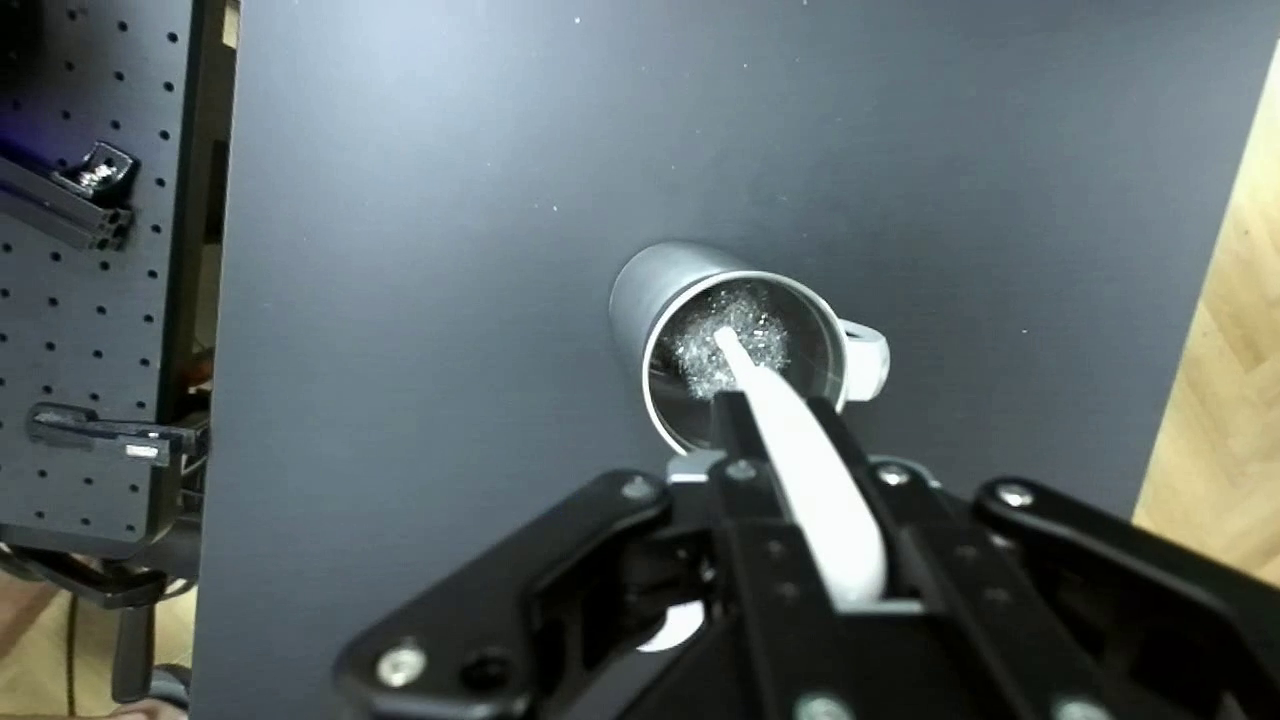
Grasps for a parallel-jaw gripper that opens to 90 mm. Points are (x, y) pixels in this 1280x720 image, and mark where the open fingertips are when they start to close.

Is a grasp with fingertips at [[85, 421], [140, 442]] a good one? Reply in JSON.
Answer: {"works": false, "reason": "too_narrow"}

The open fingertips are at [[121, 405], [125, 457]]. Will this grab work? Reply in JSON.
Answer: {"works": true}

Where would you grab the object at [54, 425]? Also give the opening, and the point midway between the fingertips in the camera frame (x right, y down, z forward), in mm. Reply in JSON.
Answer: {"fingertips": [[113, 405], [113, 458]], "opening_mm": 37, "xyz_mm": [-357, 46, 494]}

